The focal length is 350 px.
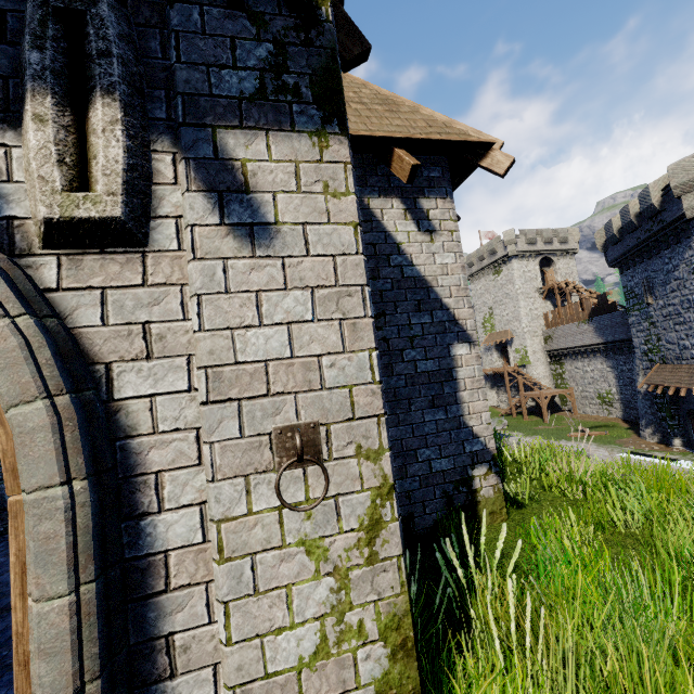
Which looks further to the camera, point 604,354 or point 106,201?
point 604,354

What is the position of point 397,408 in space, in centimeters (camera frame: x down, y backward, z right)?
(91, -515, 75)

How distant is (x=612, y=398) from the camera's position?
112ft

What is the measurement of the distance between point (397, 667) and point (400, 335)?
158 inches

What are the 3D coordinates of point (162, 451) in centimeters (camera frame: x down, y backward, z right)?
(51, -169, -90)

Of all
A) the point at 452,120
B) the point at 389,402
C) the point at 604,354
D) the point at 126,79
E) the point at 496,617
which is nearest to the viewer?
the point at 126,79

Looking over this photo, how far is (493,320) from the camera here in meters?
49.0

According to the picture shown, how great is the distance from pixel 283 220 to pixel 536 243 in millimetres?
51094

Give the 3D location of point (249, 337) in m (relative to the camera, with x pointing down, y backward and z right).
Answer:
(-0.05, -1.81, -0.51)

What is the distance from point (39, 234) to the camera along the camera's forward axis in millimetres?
1631

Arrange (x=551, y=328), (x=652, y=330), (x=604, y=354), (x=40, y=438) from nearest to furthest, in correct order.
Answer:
(x=40, y=438) → (x=652, y=330) → (x=604, y=354) → (x=551, y=328)

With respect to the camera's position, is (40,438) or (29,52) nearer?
(40,438)

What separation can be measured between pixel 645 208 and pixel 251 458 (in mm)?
29487

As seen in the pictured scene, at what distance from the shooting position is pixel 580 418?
119 feet

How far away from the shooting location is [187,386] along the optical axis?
1754 mm

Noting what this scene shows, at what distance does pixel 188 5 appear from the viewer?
76.5 inches

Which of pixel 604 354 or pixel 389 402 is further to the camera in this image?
pixel 604 354

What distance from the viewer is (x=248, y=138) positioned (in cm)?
193

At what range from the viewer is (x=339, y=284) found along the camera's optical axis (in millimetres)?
1959

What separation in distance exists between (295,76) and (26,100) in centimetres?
135

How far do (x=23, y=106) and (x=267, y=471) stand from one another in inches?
84.2

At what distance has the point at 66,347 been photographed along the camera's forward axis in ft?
5.15

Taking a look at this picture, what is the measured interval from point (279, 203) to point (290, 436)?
127cm
